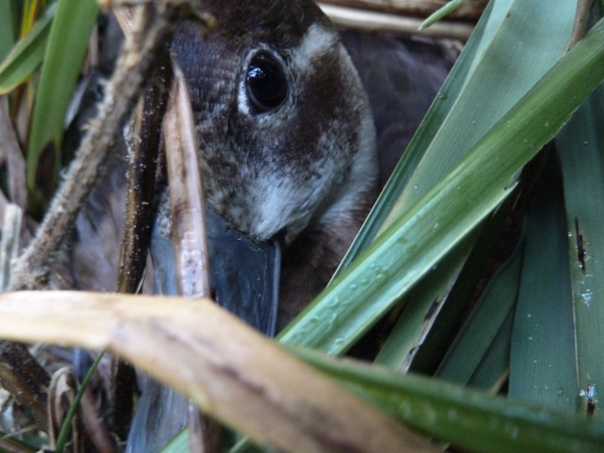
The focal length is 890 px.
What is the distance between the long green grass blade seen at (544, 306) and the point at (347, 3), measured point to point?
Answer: Looks like 10 cm.
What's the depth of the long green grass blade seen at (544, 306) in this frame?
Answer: Somewhere near 16 cm.
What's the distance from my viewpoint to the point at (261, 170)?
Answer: Roughly 17 cm from the viewpoint.
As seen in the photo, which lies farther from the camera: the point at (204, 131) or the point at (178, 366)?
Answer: Farther: the point at (204, 131)
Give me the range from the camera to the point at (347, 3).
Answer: Close to 21 cm.
